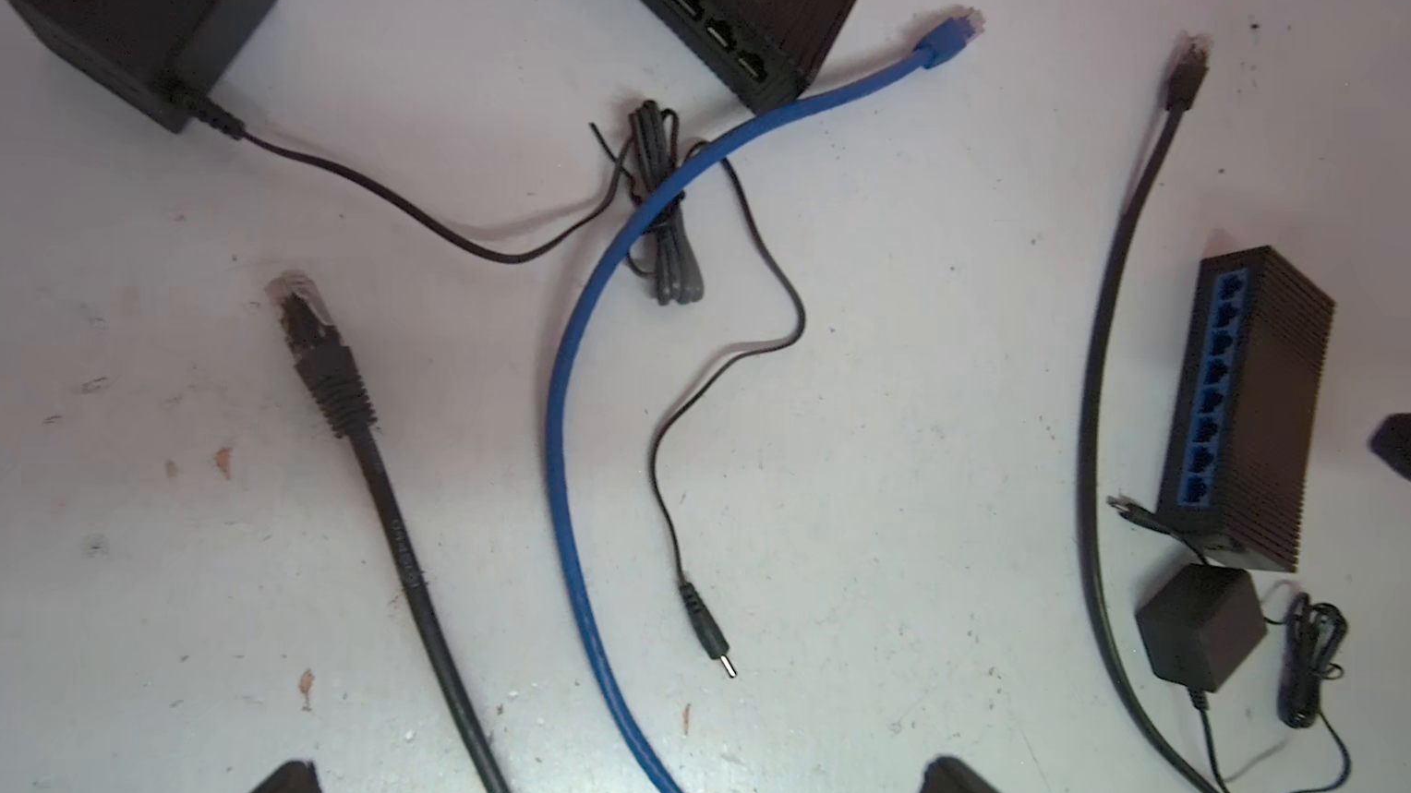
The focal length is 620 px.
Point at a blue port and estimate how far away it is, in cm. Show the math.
Location: (1218, 361)
Edges: (1193, 508), (1232, 271)
Size in pixels = sqrt((1232 - 1193)^2 + (508 - 271)^2) = 240 px
Actual size ≈ 11.9 cm
Depth = focal length * actual size / size in pixels = 620 * 11.9 / 240 = 30.7 cm
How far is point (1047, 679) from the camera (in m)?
0.282
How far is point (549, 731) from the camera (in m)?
0.201
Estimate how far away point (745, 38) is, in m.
0.209
